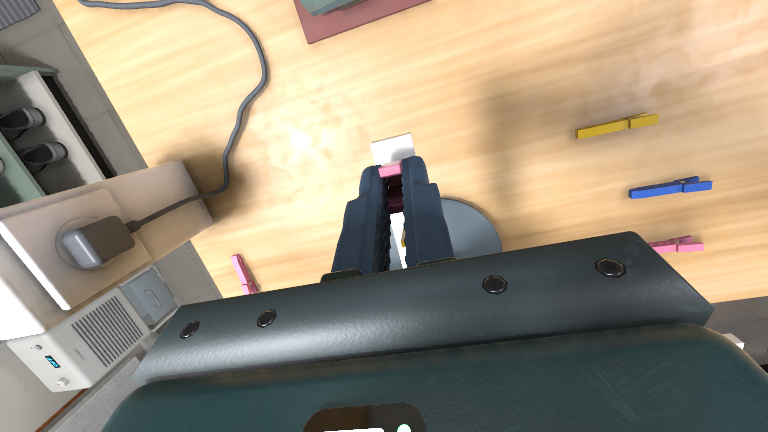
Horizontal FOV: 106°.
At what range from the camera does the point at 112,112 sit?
50.42 inches

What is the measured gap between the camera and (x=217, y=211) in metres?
0.426

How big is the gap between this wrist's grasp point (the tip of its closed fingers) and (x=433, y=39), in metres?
0.243

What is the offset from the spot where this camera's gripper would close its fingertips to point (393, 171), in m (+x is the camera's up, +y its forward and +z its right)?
(0.000, -0.019, -0.002)

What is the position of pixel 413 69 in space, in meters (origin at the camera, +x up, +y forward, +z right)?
(0.165, 0.330, 0.033)

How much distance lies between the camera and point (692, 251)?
14.03 inches

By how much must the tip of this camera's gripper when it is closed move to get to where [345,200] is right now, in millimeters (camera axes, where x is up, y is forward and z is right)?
(1, 248, -59)

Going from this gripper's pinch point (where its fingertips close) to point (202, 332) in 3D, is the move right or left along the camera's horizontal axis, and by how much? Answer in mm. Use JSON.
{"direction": "left", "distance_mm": 49}

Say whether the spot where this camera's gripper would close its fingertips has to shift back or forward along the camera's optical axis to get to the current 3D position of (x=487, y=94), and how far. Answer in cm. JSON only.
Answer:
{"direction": "forward", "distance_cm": 18.1}

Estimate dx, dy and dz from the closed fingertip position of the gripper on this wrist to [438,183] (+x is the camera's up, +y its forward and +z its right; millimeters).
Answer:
(22, 226, 64)

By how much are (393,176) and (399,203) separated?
2.0 centimetres

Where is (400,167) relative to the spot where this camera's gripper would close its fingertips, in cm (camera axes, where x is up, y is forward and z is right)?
(0.2, -2.0, 0.1)

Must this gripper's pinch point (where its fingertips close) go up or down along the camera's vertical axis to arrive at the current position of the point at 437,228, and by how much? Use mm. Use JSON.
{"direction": "down", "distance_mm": 24}

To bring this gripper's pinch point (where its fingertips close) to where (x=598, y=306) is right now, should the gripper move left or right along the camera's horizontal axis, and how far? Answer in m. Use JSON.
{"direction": "right", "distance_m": 0.030}

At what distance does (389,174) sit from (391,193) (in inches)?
0.66

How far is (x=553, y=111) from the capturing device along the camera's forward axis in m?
0.332

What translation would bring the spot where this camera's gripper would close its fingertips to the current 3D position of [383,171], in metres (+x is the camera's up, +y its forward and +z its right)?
(0.000, -0.019, -0.006)

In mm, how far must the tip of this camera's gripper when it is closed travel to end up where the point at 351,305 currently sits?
97

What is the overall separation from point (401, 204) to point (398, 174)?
1.6 cm

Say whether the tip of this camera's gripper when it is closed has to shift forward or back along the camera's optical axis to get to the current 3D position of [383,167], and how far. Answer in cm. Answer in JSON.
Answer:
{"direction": "back", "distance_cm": 1.9}
